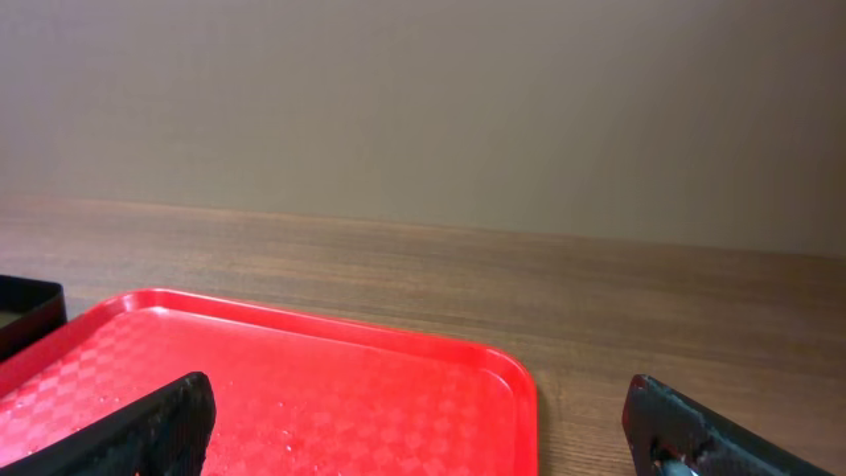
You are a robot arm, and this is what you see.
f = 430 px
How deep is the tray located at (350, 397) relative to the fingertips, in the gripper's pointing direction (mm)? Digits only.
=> 178
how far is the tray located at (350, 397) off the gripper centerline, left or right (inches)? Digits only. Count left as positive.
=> 2.1
